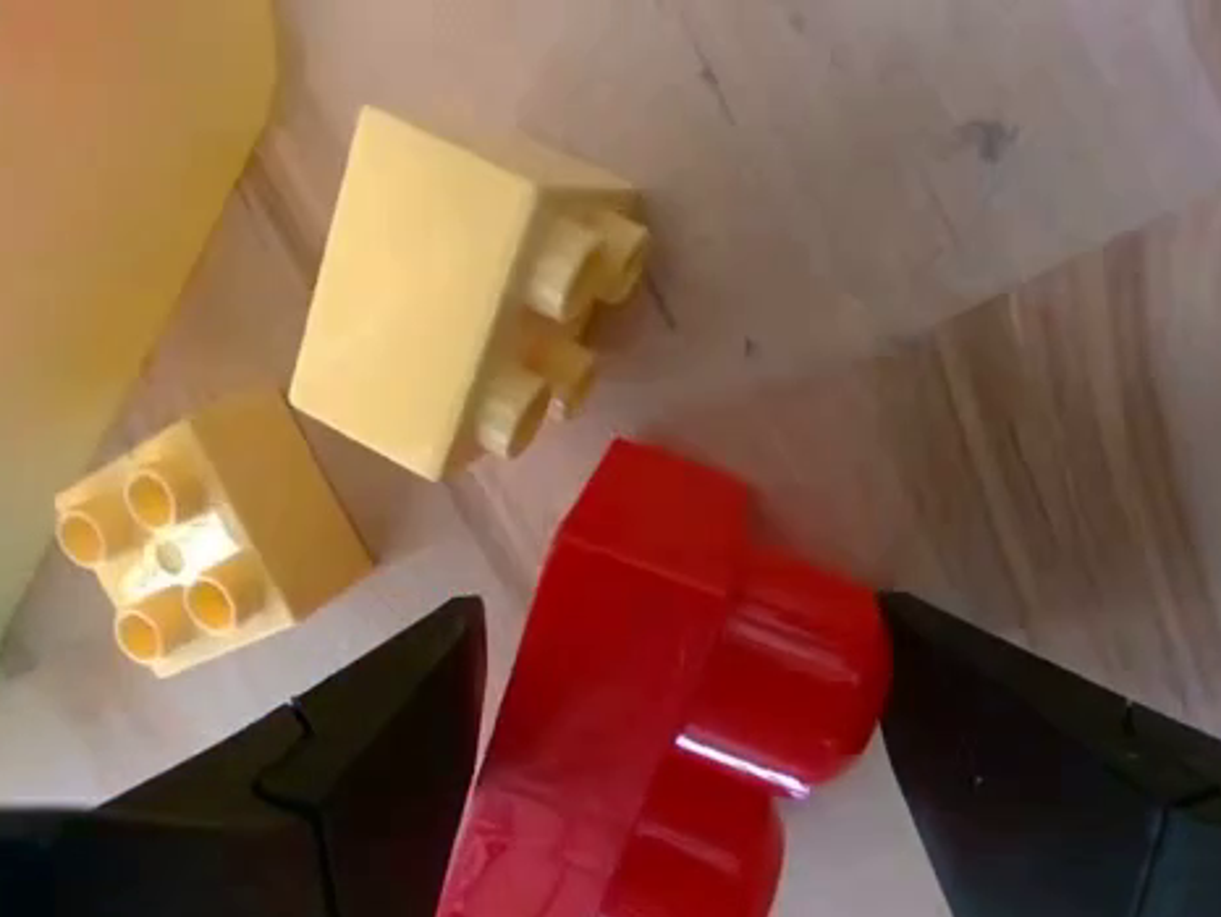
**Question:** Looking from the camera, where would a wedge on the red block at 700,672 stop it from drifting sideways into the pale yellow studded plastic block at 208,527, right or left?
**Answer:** Left

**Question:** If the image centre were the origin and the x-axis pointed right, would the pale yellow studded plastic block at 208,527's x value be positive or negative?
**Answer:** Negative

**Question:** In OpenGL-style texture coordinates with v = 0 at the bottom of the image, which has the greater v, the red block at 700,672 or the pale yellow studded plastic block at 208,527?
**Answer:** The pale yellow studded plastic block

